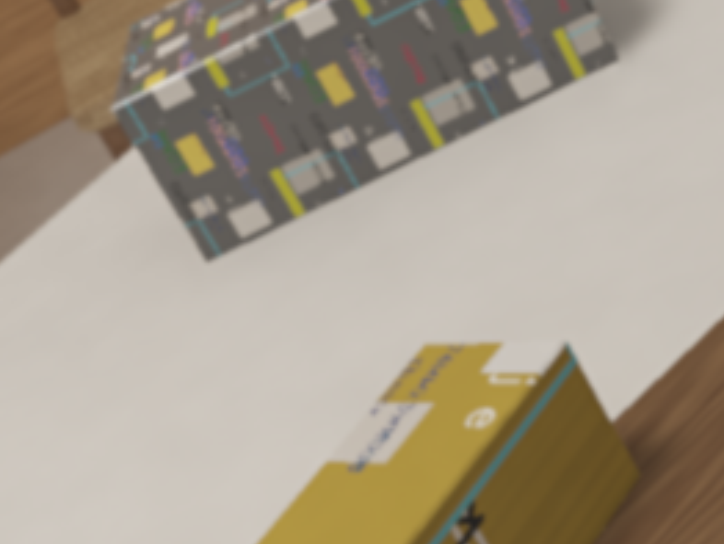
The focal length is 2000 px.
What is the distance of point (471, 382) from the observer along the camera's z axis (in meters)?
0.445

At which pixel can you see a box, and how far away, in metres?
[357,51], 0.660 metres

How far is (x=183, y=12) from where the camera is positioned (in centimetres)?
72.2

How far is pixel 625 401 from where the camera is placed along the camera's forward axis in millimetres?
487

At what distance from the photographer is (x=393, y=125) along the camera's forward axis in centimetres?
67.2

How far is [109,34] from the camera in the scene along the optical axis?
2.209 m
